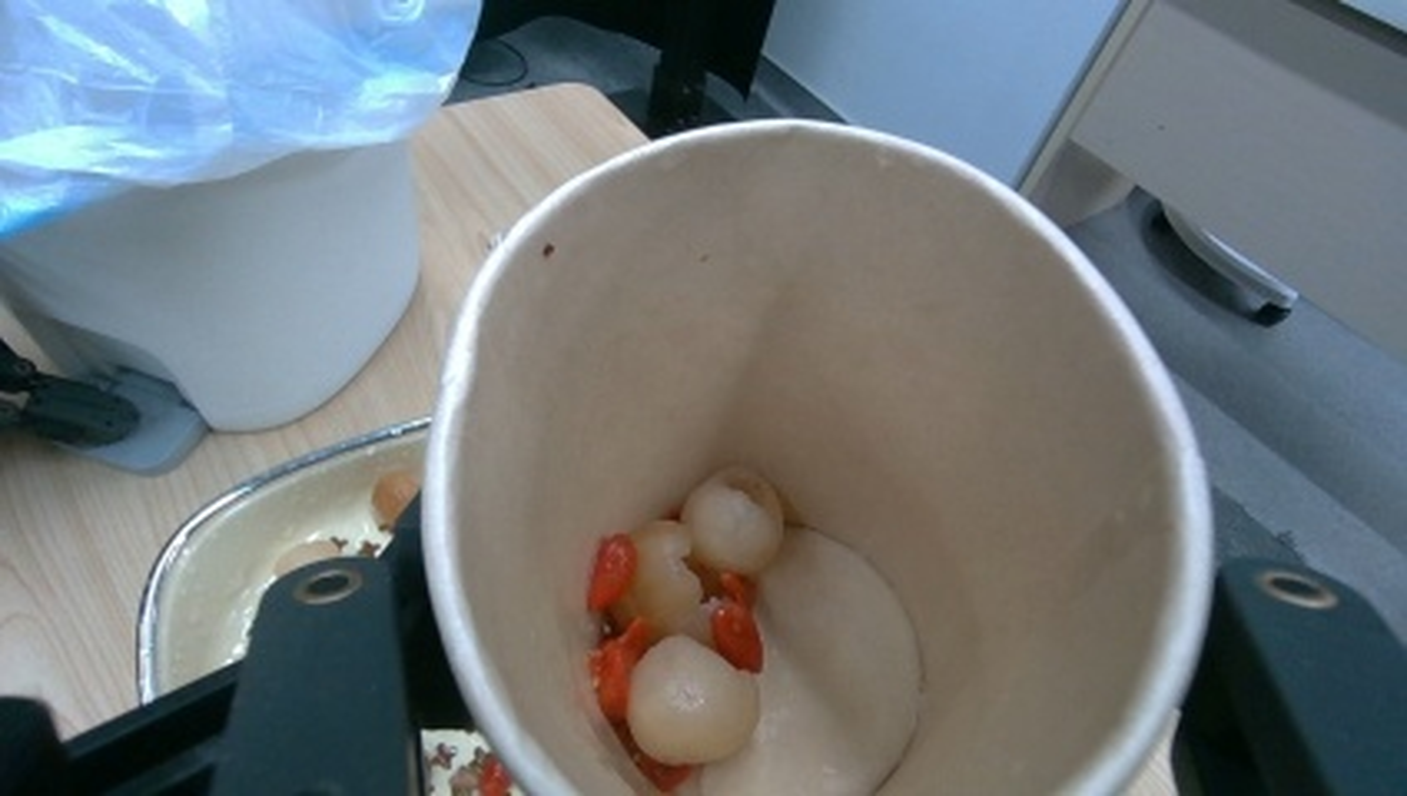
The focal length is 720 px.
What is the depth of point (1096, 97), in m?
1.295
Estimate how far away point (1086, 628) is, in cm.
7.6
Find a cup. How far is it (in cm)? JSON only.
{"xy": [814, 446], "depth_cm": 14.6}
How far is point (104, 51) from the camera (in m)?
0.205
